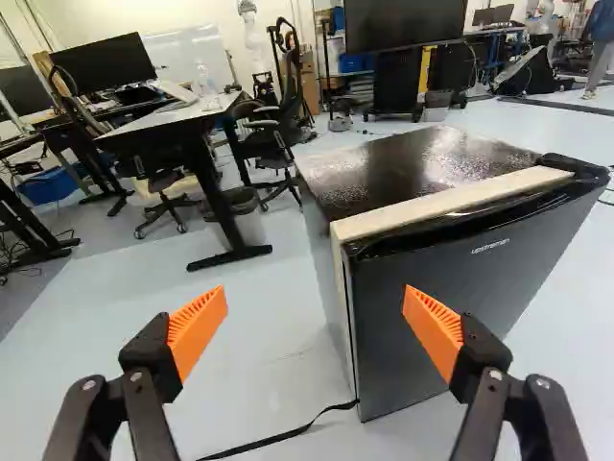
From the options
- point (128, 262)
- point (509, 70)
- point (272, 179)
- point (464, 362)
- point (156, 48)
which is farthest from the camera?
point (509, 70)

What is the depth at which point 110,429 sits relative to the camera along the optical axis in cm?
10.0

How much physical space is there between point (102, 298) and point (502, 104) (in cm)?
561.3

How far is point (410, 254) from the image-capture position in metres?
0.330

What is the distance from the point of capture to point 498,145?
0.503m

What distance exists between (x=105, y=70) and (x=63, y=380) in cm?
177.4

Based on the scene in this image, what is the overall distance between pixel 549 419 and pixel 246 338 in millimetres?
1133

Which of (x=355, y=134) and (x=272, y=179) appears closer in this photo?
(x=272, y=179)

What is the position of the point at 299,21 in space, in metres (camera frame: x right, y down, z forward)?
(-0.276, -3.511, 3.621)

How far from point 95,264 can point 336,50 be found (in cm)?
430.9

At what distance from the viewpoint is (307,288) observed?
4.069ft

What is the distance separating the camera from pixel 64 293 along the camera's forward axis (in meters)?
1.480

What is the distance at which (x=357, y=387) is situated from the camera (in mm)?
626

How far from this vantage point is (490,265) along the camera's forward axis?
1.338ft

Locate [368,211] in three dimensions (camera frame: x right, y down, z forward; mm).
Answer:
(85, -46, 374)

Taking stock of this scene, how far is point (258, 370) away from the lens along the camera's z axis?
944 mm

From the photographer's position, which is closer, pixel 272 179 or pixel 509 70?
pixel 272 179

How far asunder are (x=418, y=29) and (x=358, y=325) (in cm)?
378.3

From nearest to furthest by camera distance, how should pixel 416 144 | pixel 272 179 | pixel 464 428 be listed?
pixel 464 428 → pixel 416 144 → pixel 272 179

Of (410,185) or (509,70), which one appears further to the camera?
(509,70)

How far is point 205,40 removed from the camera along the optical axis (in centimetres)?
313.4

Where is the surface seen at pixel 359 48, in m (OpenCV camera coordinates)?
(0.559, -2.523, 2.987)

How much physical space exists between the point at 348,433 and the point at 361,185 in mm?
806
